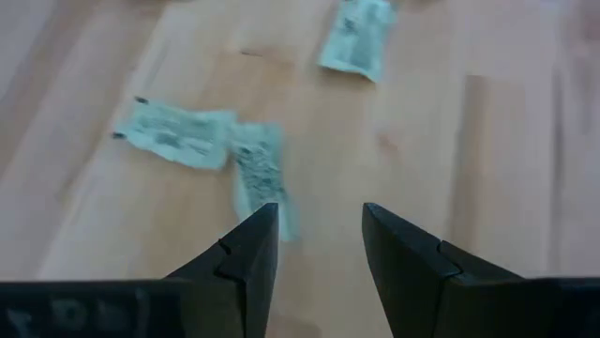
Question: distance camera the small pale green paper sachet @ (366,18)
Answer: 16.8 centimetres

Question: Left or right: where is the small pale green paper sachet @ (366,18) relative to the jaws?
Answer: right

Question: For alignment with the small pale green paper sachet @ (366,18), how much vertical motion in the tool frame does the gripper need?
Answer: 7.4 centimetres up

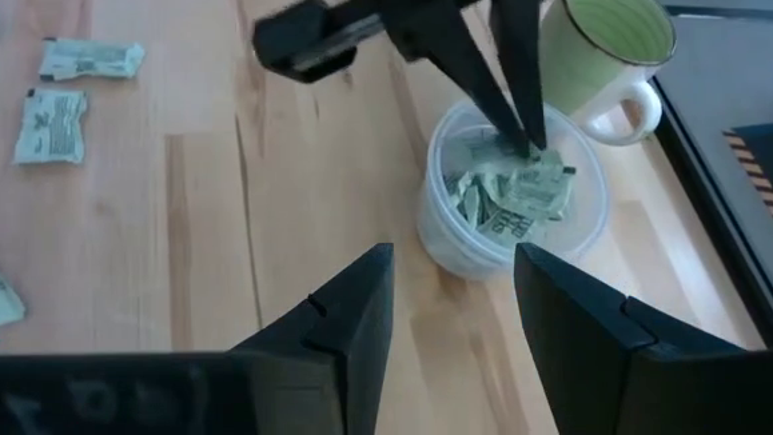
Question: distance camera the green mug @ (608,30)
Answer: 33.3 centimetres

Question: Left or right: where is the green mug @ (608,30) relative to the jaws?
Answer: right

Question: For alignment with the green mug @ (608,30), how much vertical motion in the tool frame does the gripper need?
Answer: 5.6 centimetres up

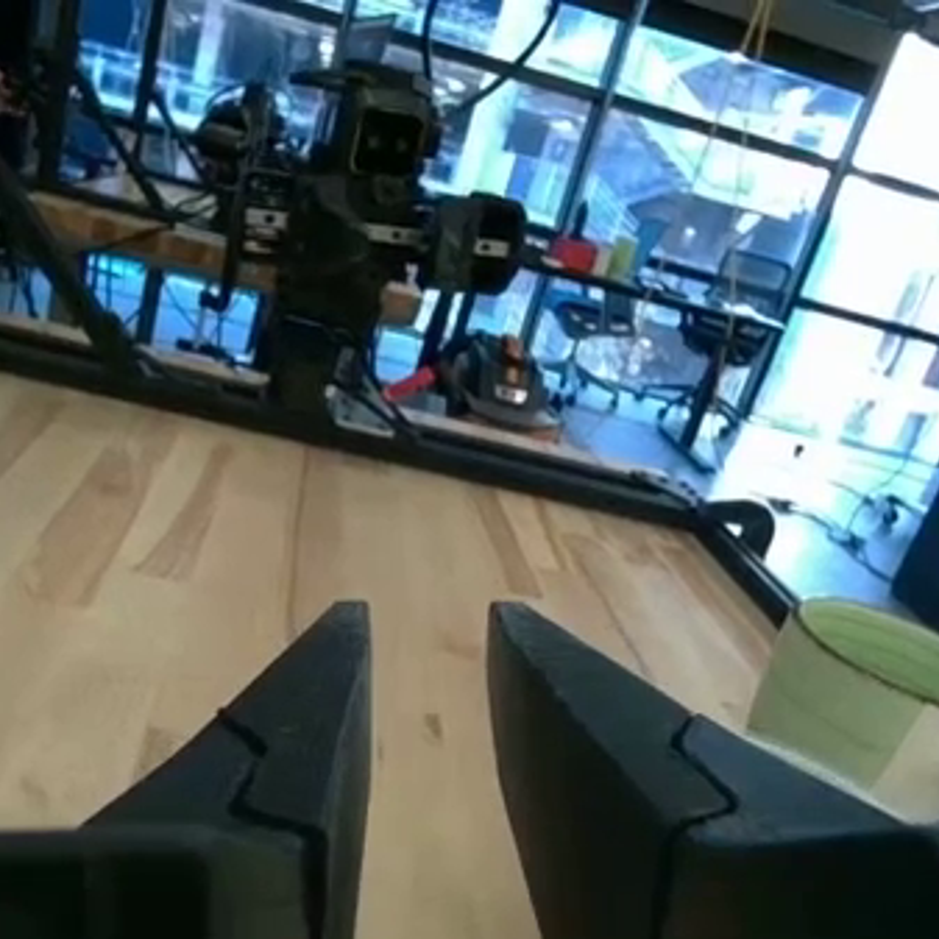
Question: distance camera the cup @ (884,706)
Answer: 34.2 centimetres

Question: Left or right: where is the cup @ (884,706) relative to the jaws?
Answer: right

Question: For alignment with the cup @ (884,706), how much vertical motion in the tool frame does the gripper need?
Answer: 13.9 centimetres down

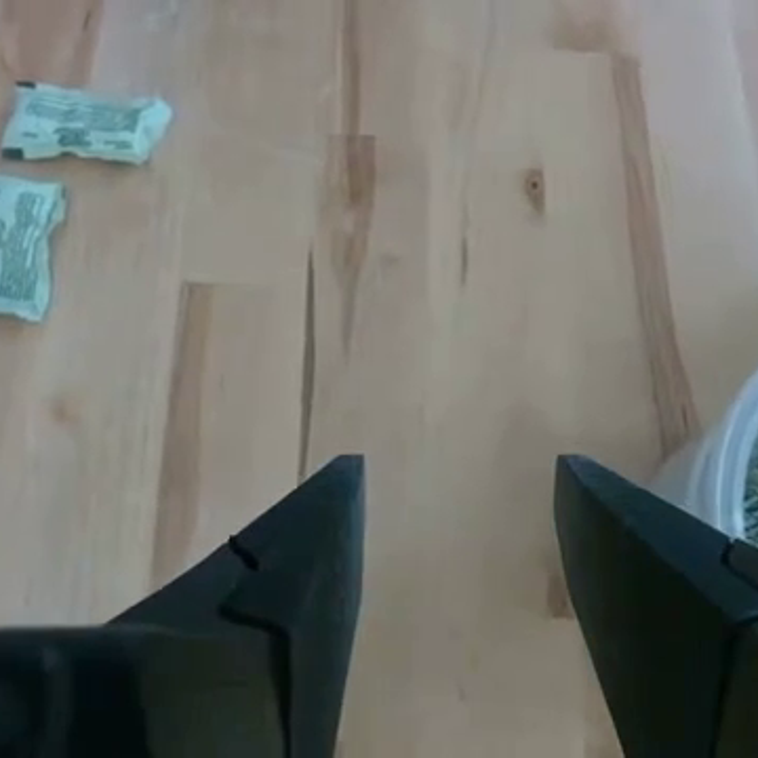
Question: distance camera the small pale green paper sachet @ (1,272)
Answer: 23.1 centimetres

Question: Left or right: where is the small pale green paper sachet @ (1,272) relative to the jaws?
Answer: left

Question: For alignment with the small pale green paper sachet @ (1,272), how much vertical motion in the tool frame does the gripper need?
Answer: 0.7 centimetres up

